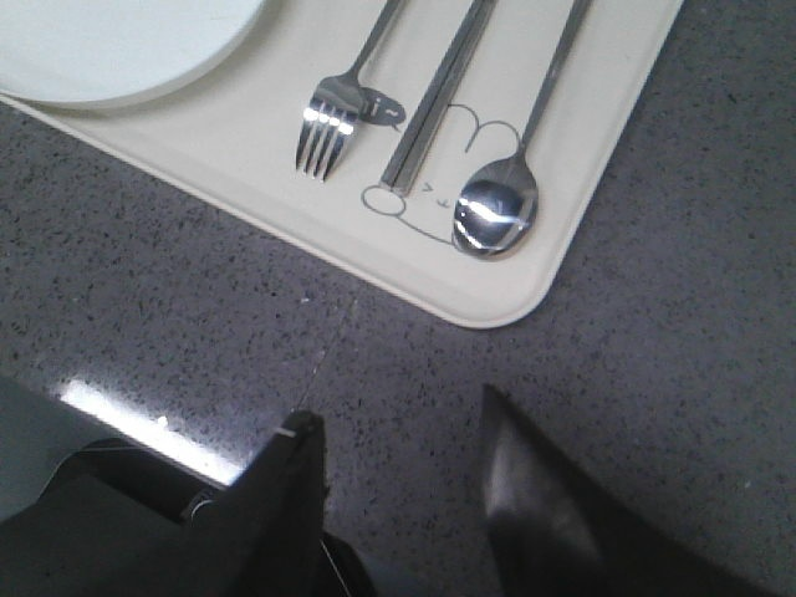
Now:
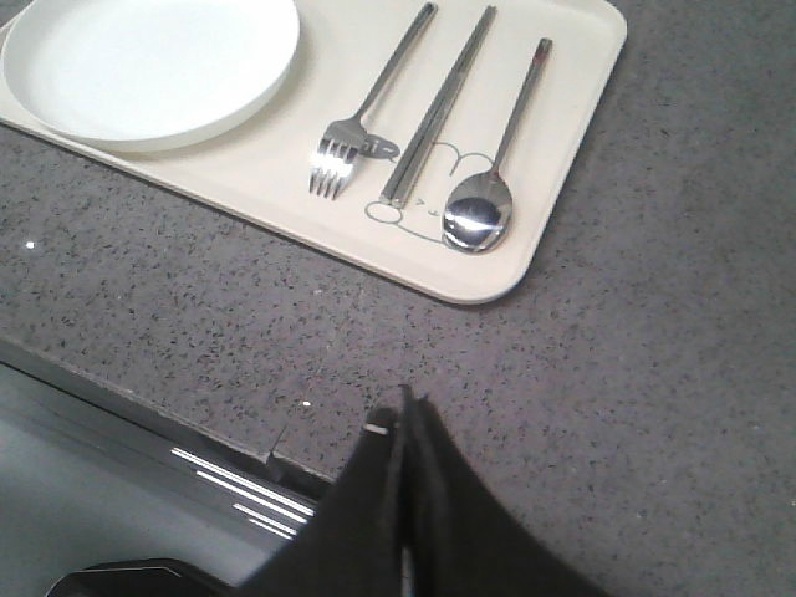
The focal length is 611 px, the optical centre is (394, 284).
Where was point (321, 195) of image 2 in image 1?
[310, 174]
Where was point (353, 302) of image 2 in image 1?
[345, 316]
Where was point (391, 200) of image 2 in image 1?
[393, 187]
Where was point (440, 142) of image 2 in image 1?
[456, 104]
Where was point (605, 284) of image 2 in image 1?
[636, 302]
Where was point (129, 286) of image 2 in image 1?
[86, 286]
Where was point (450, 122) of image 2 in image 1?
[470, 75]
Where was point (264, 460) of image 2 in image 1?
hidden
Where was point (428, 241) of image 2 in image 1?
[435, 242]
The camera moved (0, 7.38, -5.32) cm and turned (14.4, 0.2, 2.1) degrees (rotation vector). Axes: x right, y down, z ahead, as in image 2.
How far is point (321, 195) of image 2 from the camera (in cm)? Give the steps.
In image 1: (310, 174)
Lens distortion: small
Without the rotation = (310, 174) rotated by (-14.4, -0.2, -2.1) degrees = (308, 332)
Shift in y = 332 - 195 = 137 px
Pixels from centre = 332 - 284 = 48 px
Depth = (focal length × move down - pixels from centre × move ahead) / shift = (611 × 7.38 - 48 × (-5.32)) / 137 = (4509.18 - (-255.36)) / 137 = 4764.54 / 137 = 34.8 cm
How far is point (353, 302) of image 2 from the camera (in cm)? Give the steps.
In image 1: (345, 316)
Lens distortion: small
Without the rotation = (345, 316) rotated by (-14.4, -0.2, -2.1) degrees = (345, 477)
Shift in y = 477 - 302 = 175 px
Pixels from centre = 477 - 284 = 193 px
Depth = (focal length × move down - pixels from centre × move ahead) / shift = (611 × 7.38 - 193 × (-5.32)) / 175 = (4509.18 - (-1026.76)) / 175 = 5535.94 / 175 = 31.6 cm
